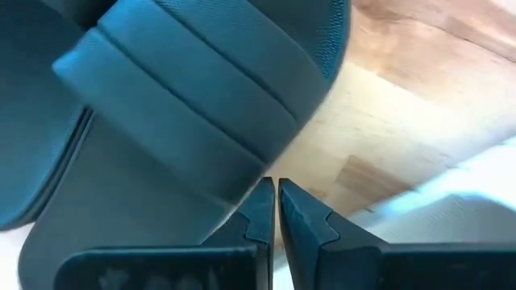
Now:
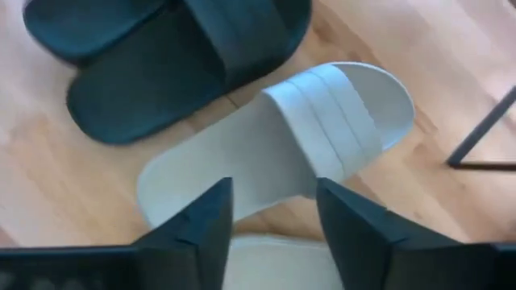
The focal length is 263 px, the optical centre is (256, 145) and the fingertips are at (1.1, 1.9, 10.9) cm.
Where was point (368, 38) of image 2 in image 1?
out of view
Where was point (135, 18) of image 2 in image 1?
[55, 149]
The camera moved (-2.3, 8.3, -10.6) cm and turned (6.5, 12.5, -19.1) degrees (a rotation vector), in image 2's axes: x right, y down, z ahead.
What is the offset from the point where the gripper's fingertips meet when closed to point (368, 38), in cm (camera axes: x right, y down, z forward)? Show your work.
Same point in image 1: out of view, so can't triangulate
Estimated depth: about 27.7 cm
Right of the camera: about 11.9 cm
Down from the camera: about -11.4 cm
Offset = (right, down, depth) - fingertips = (11.9, -11.4, 27.7) - (1.1, 1.9, 10.9) = (10.8, -13.3, 16.8) cm
Would closing now pinch that exact spot? no
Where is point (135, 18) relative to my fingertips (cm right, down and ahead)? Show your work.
Same point in image 1: (55, 149)
Lens distortion: small
With the camera's turn undone = (55, 149) rotated by (-6.5, -12.5, 19.1) degrees = (-45, 91)
Parallax in x = -45 - 135 = -180 px
Pixels from centre = -45 - 256 = -301 px
Depth = (focal length * move right - pixels from centre * move ahead) / parallax = (263 * (-2.3) - (-301) * (-10.6)) / (-180) = (-604.9 - 3190.6) / (-180) = -3795.5 / (-180) = 21.1 cm
Right of the camera = (x - centre x) * depth / focal length = (135 - 256) * 21.1 / 263 = -9.7 cm
Down from the camera = (y - centre y) * depth / focal length = (18 - 145) * 21.1 / 263 = -10.2 cm
Offset = (right, down, depth) - fingertips = (-9.7, -10.2, 21.1) - (1.1, 1.9, 10.9) = (-10.8, -12.1, 10.2) cm
Would closing now pinch that exact spot? no
